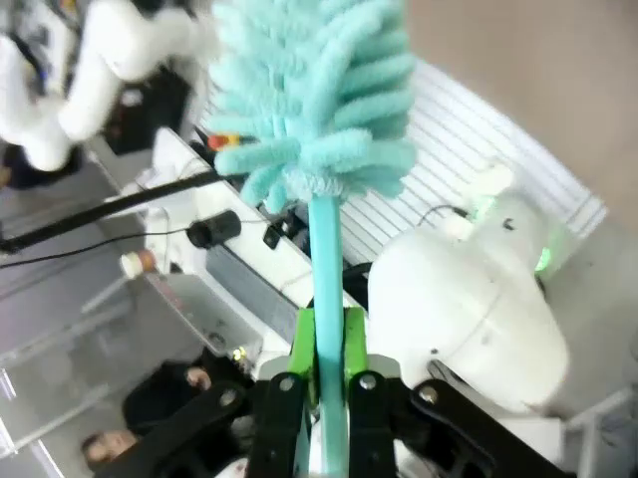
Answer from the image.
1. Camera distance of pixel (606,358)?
116.3 cm
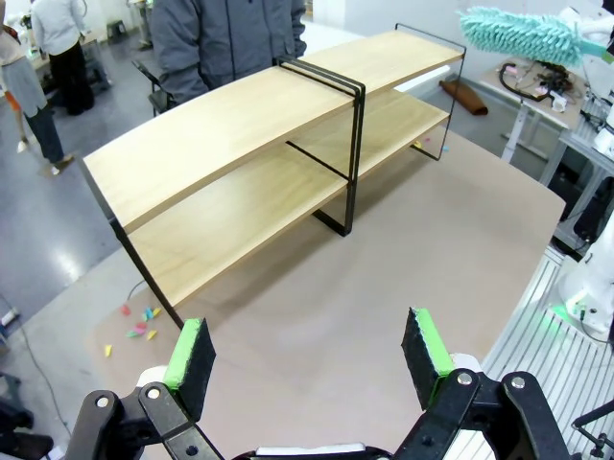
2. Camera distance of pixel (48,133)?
200.3 cm
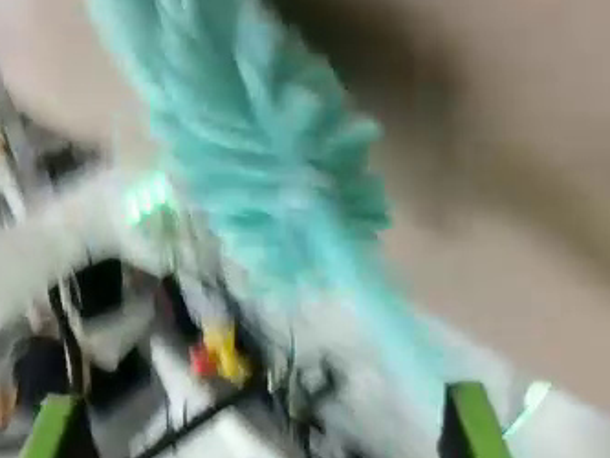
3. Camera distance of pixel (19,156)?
222.3 cm
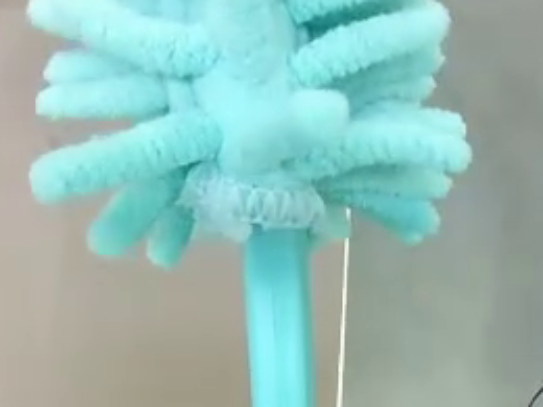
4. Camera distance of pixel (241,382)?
56.4 cm
